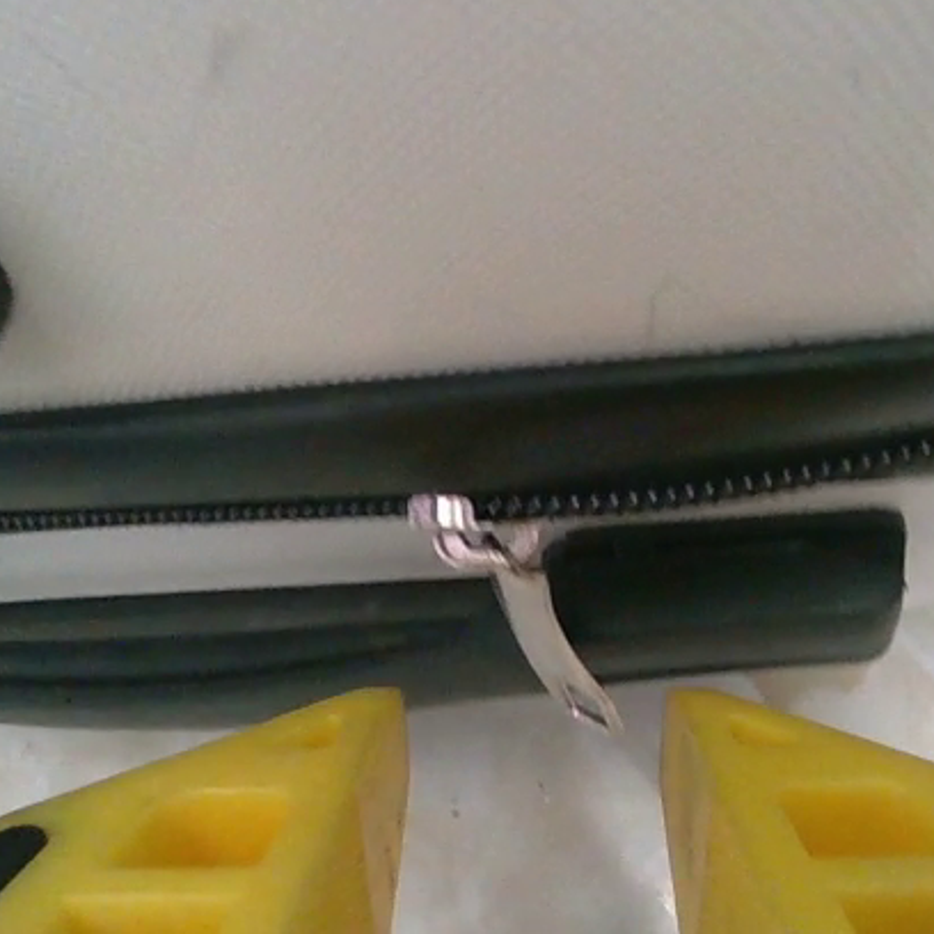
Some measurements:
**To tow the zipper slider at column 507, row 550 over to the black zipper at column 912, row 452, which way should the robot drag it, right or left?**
right

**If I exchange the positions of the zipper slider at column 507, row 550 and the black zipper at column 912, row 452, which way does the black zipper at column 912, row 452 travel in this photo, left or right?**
left

